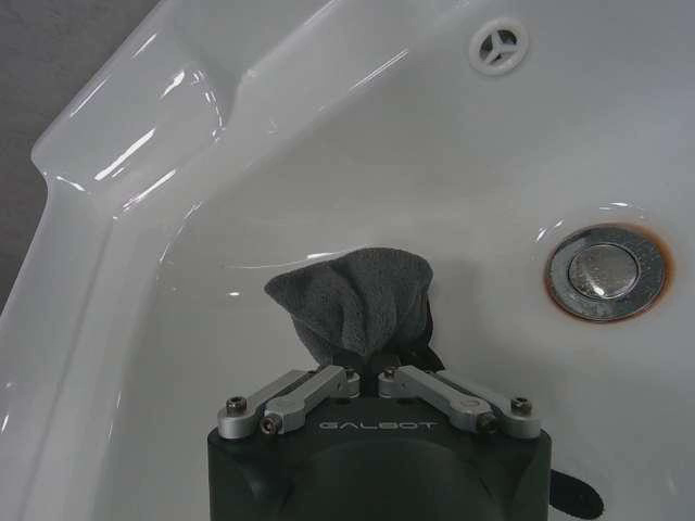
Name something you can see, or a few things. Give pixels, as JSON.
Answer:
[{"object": "washbasin", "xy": [129, 163]}, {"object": "towel", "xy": [353, 299]}, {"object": "drain", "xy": [607, 272]}]

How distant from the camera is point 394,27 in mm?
239

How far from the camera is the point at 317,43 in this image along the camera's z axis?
0.897 feet
